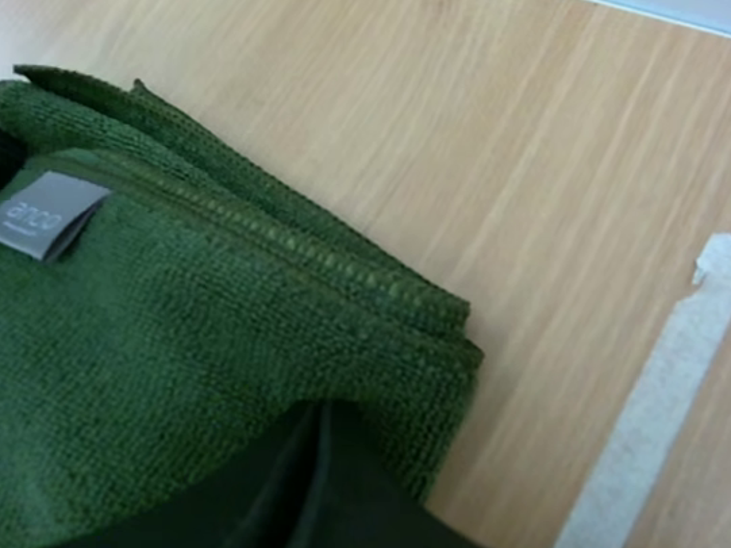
Comparing how far the towel near x=149, y=318 and the surface at x=223, y=525 are from the camera, the farther is the towel near x=149, y=318.
Comparing the surface at x=187, y=33 and the surface at x=458, y=22, the smaller distance from the camera belongs to the surface at x=458, y=22.
The towel near x=149, y=318 and the surface at x=458, y=22 sit about 0.13m from each other.
Measured from the camera, the surface at x=233, y=169 is 0.15m away.
The surface at x=520, y=119 is farther from the camera than the surface at x=224, y=447 by 0.04m.
Along the camera's viewing axis, the surface at x=656, y=504 is 0.11m out.
